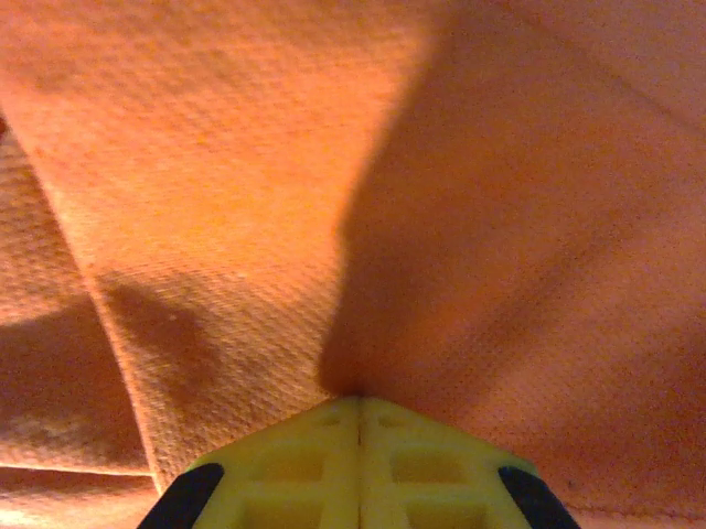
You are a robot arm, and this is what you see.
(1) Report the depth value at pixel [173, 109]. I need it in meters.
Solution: The camera is 0.067 m from pixel [173, 109].
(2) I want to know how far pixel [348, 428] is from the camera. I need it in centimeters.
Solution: Depth: 7.5 cm.
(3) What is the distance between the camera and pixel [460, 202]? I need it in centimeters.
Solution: Around 8.0 cm.
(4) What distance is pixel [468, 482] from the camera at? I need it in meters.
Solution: Depth: 0.060 m.
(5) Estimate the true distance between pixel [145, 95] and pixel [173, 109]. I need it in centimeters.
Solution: Looks like 0.5 cm.
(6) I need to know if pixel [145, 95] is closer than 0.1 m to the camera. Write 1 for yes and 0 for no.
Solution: 1
